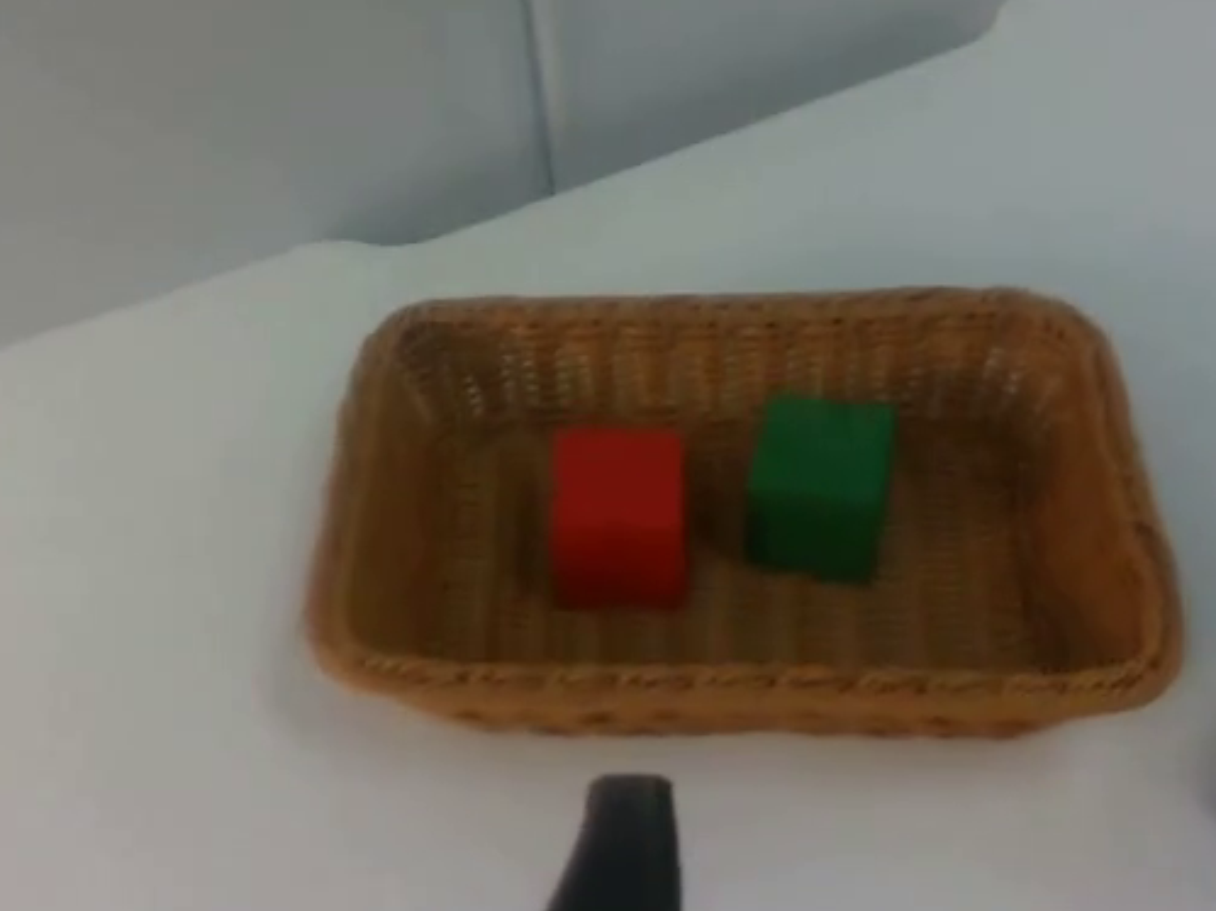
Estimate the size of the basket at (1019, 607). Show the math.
True span ≈ 29.0 cm
Edges: (327, 512), (1156, 512)
Span in pixels = 1156 - 327 = 829 px
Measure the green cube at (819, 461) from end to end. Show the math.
True span ≈ 6.5 cm
Edges: (809, 571), (826, 401)
Span in pixels = √((826 - 809)² + (571 - 401)²) = 171 px
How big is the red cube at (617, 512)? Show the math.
True span ≈ 6.6 cm
Edges: (617, 429), (617, 605)
Span in pixels = 605 - 429 = 176 px
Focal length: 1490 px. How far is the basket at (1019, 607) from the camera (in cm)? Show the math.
Distance from the camera = focal length × true span / span in pixels = 1490 × 29.0 / 829 = 52.1 cm
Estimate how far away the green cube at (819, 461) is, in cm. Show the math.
Distance from the camera = focal length × true span / span in pixels = 1490 × 6.5 / 171 = 56.6 cm
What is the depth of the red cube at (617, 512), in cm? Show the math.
Distance from the camera = focal length × true span / span in pixels = 1490 × 6.6 / 176 = 55.9 cm
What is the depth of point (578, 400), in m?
0.626
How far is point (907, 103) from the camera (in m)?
0.792
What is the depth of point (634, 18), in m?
0.747
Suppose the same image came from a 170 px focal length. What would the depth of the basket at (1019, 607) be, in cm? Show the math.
Distance from the camera = focal length × true span / span in pixels = 170 × 29.0 / 829 = 5.9 cm
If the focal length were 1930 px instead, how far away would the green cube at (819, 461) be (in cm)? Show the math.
Distance from the camera = focal length × true span / span in pixels = 1930 × 6.5 / 171 = 73.4 cm
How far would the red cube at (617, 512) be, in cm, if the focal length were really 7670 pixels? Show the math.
Distance from the camera = focal length × true span / span in pixels = 7670 × 6.6 / 176 = 287.6 cm
